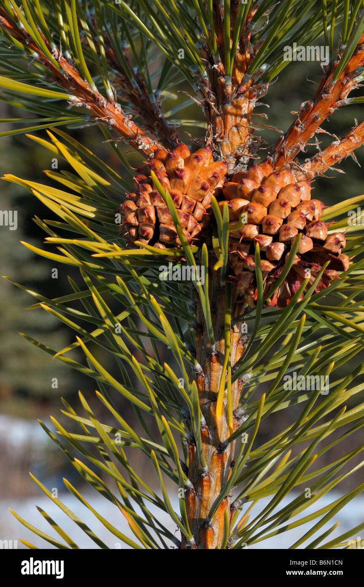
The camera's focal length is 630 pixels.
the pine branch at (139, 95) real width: 1.0 cm
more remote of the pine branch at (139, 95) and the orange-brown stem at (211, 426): The pine branch
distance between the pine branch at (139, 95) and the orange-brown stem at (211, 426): 15.5 cm
